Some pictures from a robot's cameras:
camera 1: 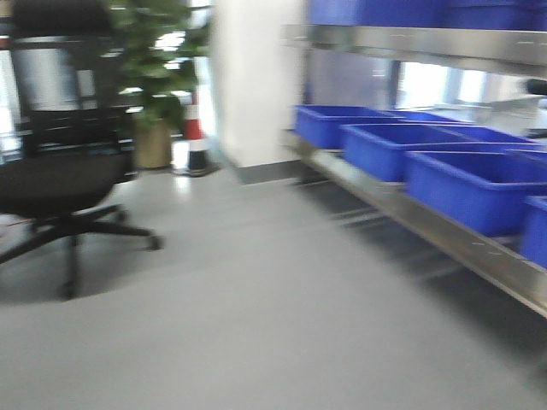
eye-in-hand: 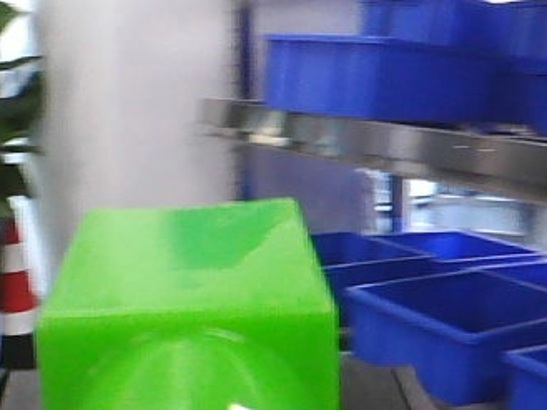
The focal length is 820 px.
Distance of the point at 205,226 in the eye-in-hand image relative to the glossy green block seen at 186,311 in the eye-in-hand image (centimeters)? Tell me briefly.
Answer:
Around 3cm, point to point.
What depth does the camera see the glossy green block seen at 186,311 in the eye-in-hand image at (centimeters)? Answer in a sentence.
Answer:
The depth is 8cm.
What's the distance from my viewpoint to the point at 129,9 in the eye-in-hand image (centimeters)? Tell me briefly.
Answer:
Close to 225cm.
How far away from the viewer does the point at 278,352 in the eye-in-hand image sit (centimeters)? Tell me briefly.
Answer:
Roughly 9cm.
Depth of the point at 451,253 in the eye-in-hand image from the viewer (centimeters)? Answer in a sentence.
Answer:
The point at 451,253 in the eye-in-hand image sits about 238cm away.
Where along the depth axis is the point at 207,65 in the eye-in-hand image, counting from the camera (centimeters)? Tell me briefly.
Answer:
Roughly 238cm.
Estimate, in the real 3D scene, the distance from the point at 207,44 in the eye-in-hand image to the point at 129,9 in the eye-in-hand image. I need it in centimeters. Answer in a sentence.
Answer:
My estimate is 25cm.
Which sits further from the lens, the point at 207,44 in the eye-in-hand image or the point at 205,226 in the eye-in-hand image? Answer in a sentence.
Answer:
The point at 207,44 in the eye-in-hand image is more distant.
